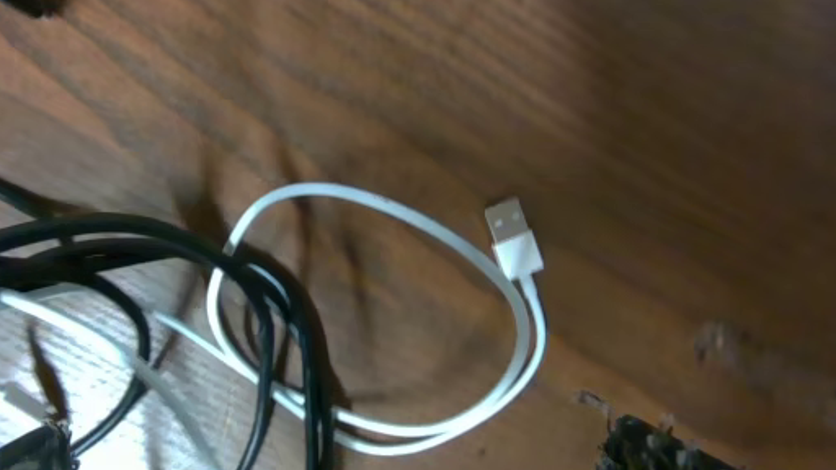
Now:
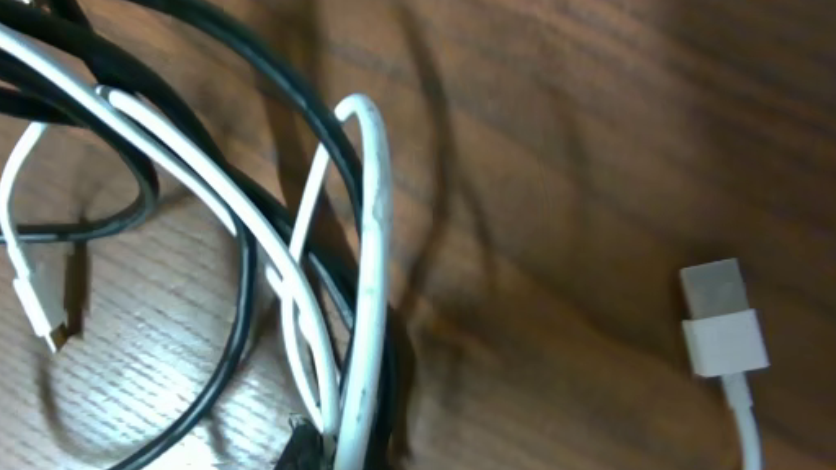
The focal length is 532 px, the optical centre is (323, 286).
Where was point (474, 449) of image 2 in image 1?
[383, 370]
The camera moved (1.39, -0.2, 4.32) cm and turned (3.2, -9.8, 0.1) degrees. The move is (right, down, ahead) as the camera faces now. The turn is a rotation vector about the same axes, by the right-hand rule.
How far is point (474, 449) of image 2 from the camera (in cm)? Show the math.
Same point in image 1: (383, 370)
Lens distortion: small
Without the rotation = (383, 370) rotated by (-3.2, 9.8, -0.1) degrees = (479, 404)
Disparity in y = 404 − 449 = -45 px
Pixels from centre = 404 − 286 = 118 px
Depth = (focal length × move down − pixels from centre × move ahead) / disparity = (532 × (-0.2) − 118 × 4.32) / (-45) = (-106.4 − 509.76) / (-45) = -616.16 / (-45) = 13.7 cm
